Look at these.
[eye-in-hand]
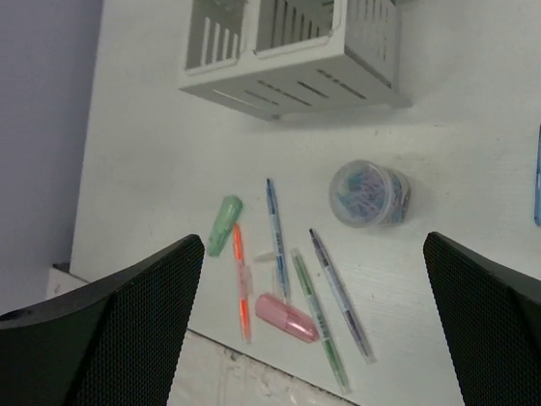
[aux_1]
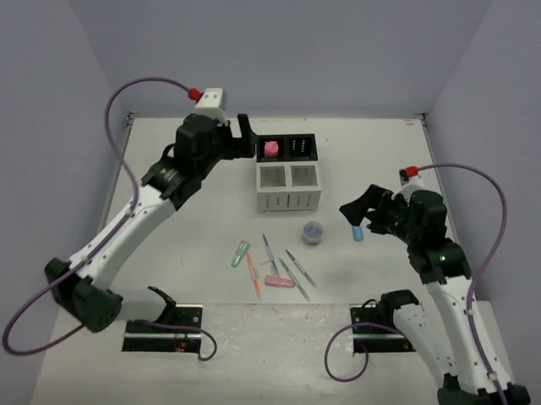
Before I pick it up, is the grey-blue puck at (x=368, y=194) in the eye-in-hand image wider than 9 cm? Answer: No.
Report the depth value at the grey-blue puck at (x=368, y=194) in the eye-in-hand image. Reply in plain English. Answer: Roughly 32.5 cm from the viewpoint.
